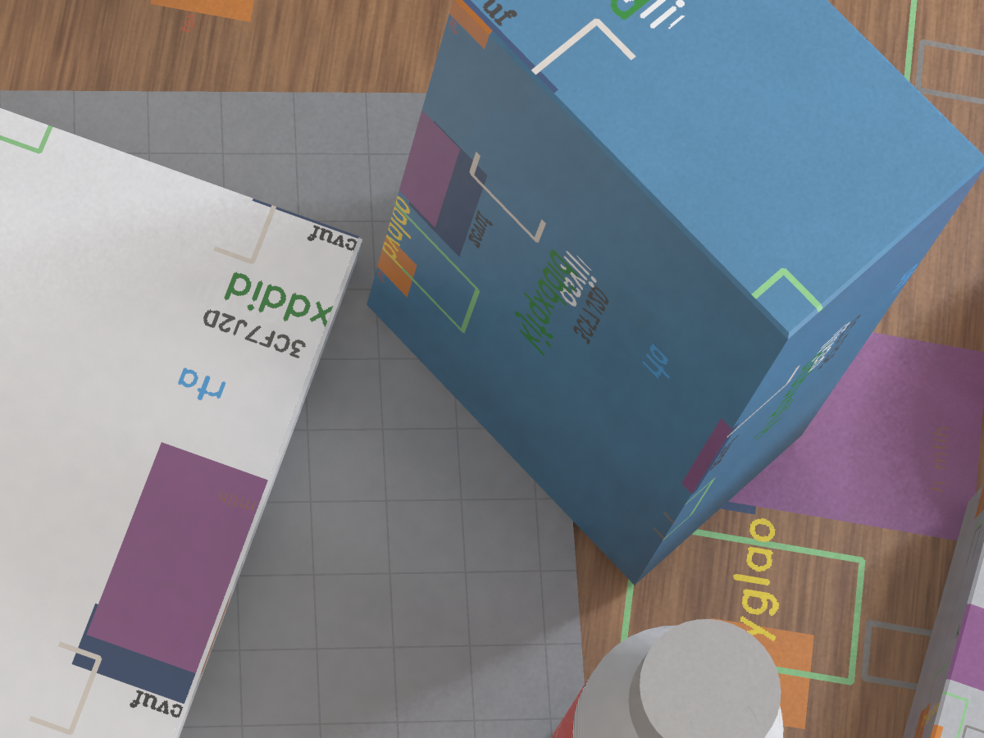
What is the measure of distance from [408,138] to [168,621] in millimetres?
145

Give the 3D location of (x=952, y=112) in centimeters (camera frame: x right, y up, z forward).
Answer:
(12.0, 6.7, 85.9)

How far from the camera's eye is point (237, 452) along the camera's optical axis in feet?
2.561

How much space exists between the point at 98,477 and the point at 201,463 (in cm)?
2.4

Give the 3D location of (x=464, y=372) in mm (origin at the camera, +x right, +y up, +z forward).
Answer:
(-7, -1, 792)

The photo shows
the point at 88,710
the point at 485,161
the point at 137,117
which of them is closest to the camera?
the point at 485,161

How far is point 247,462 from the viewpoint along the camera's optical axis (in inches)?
30.71

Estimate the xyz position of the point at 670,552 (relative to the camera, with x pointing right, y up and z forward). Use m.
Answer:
(0.043, -0.044, 0.800)

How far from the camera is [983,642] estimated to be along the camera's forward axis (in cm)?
77.0

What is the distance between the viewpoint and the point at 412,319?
0.795 metres

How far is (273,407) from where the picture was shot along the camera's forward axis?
786 millimetres

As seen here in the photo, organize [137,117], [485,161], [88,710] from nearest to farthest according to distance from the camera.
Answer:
[485,161] → [88,710] → [137,117]

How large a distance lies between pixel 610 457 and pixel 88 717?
133 mm

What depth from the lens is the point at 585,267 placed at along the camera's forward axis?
69.6 cm

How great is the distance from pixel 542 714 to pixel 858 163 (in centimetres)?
18.7

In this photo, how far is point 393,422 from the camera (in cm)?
80.5

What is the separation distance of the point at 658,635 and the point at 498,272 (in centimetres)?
8.9

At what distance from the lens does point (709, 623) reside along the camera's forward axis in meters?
0.692

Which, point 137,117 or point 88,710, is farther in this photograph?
point 137,117

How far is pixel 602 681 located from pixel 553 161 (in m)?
0.116

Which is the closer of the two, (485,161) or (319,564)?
(485,161)

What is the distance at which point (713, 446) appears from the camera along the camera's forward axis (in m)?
0.705
